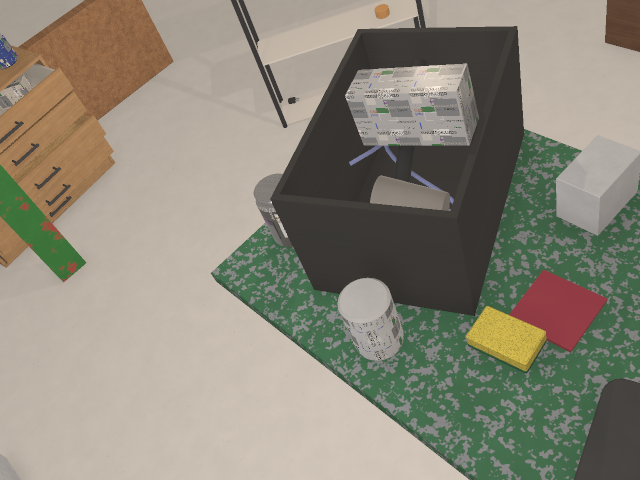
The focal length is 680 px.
Guess how far the can at (371, 318) is from the lens. Answer in a sentence. -> Along the camera's viewing axis, the can at (371, 318) is 0.900 m out.
What's the as-the-crow-flies distance from the sponge at (506, 339) to the can at (371, 318)? Answer in a sentence. -> As the crow flies, the sponge at (506, 339) to the can at (371, 318) is 0.187 m.
Camera distance of the spot at pixel (432, 12)? Answer in a sentence. -> From the viewpoint of this photo, the spot at pixel (432, 12) is 2.892 m away.
Find the depth of the sponge at (506, 339). Answer in a sentence. -> Measured from the camera, the sponge at (506, 339) is 0.918 m away.
